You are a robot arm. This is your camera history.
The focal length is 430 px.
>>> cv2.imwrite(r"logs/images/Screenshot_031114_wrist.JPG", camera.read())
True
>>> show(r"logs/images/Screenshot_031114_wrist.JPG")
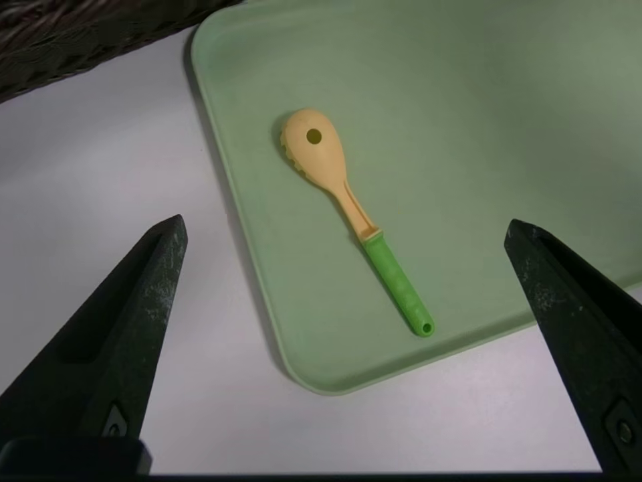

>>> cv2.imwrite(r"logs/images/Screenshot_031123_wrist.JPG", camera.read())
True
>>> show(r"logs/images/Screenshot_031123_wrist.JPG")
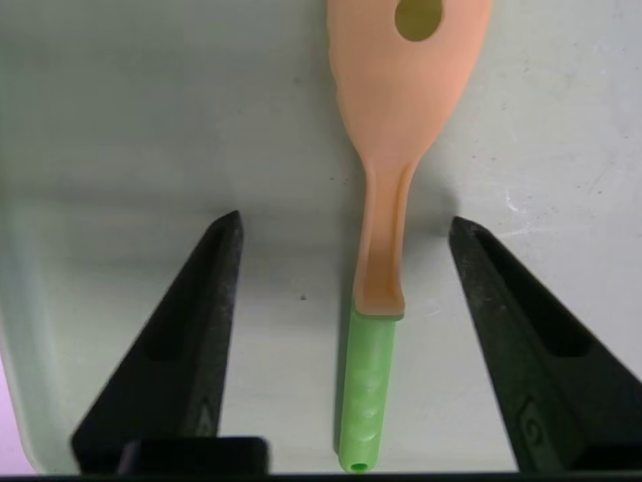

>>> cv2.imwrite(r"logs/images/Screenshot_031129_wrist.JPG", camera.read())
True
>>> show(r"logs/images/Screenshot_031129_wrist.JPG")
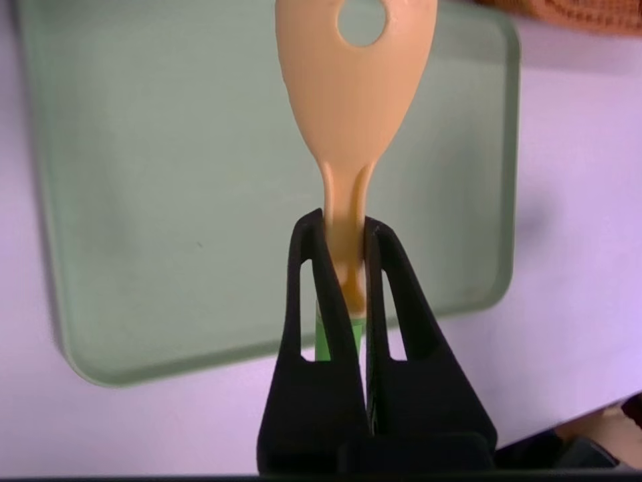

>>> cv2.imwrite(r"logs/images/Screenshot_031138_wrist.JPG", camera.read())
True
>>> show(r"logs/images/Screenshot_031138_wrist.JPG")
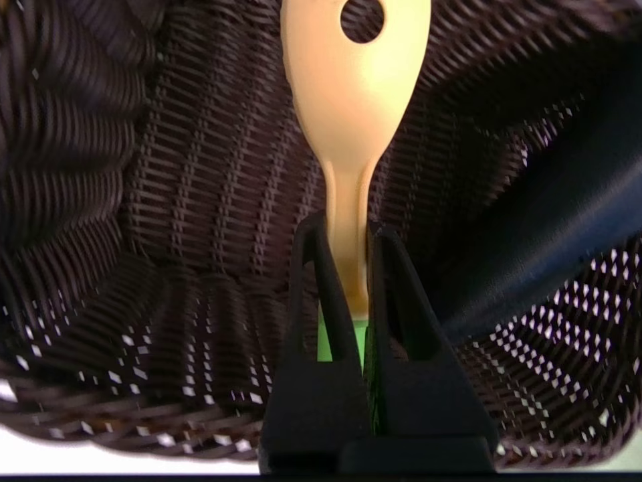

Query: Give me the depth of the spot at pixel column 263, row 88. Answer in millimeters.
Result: Approx. 220mm.
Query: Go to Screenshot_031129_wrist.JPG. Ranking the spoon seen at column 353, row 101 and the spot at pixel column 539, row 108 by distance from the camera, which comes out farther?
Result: The spot at pixel column 539, row 108.
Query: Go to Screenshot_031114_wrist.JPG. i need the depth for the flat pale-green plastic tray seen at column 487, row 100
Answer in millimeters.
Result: Approx. 321mm.
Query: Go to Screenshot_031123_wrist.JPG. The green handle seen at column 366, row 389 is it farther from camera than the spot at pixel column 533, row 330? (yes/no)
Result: Yes.
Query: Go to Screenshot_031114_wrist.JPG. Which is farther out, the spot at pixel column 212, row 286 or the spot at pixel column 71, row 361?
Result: The spot at pixel column 212, row 286.
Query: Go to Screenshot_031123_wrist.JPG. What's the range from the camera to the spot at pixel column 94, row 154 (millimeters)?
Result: Approx. 115mm.
